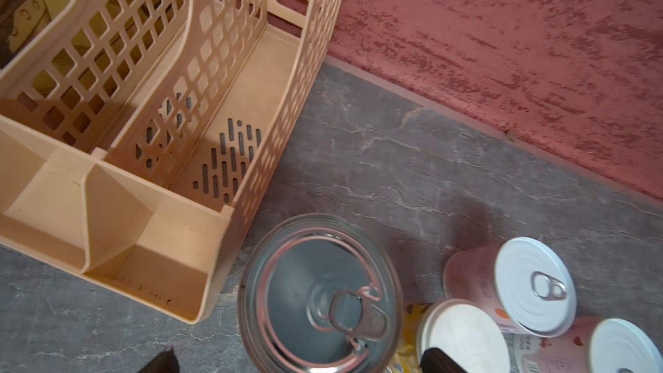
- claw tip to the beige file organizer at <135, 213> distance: 17.4 cm
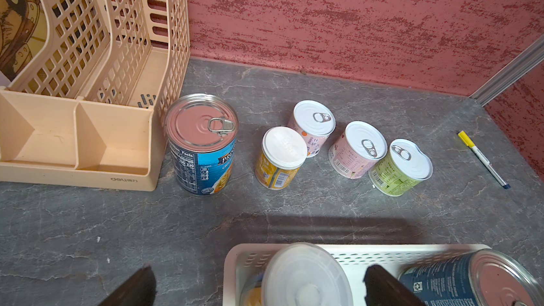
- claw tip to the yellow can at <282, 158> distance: 21.1 cm
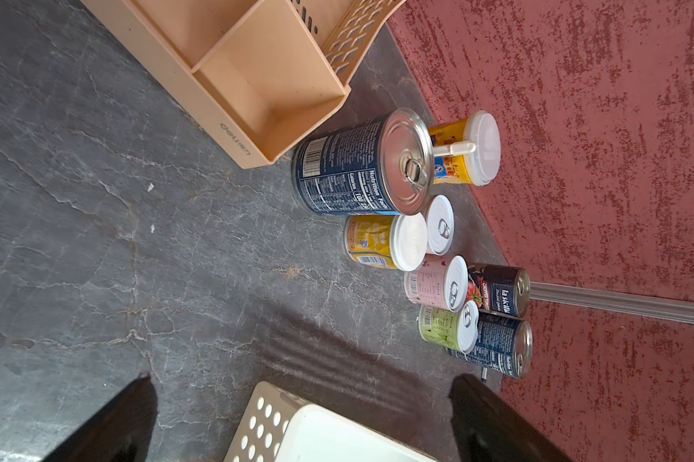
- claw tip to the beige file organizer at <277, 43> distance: 21.6 cm
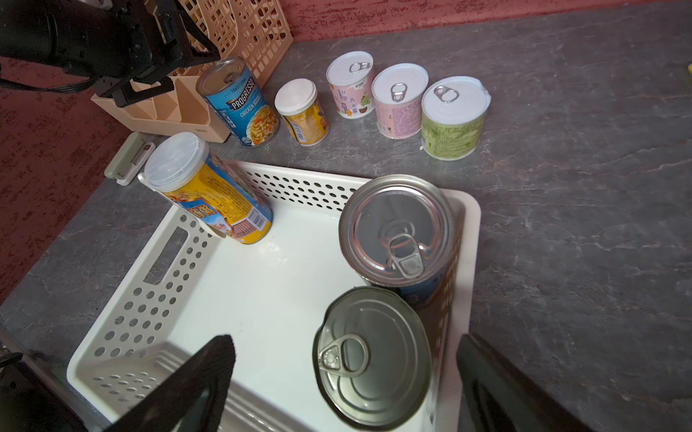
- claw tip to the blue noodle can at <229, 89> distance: 38.1 cm
